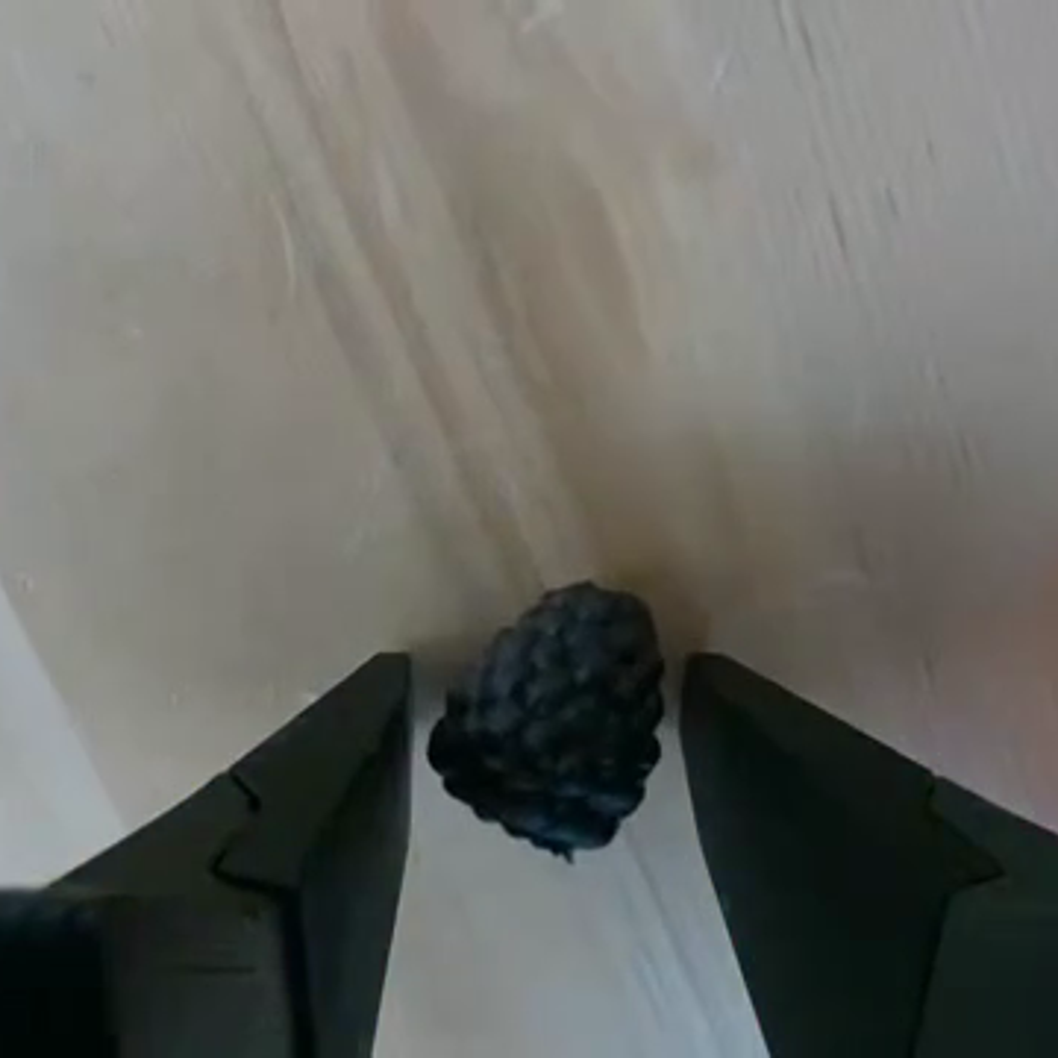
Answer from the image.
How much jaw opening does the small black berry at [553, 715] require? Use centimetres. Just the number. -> 2.2
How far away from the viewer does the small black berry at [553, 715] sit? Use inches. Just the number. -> 3.9
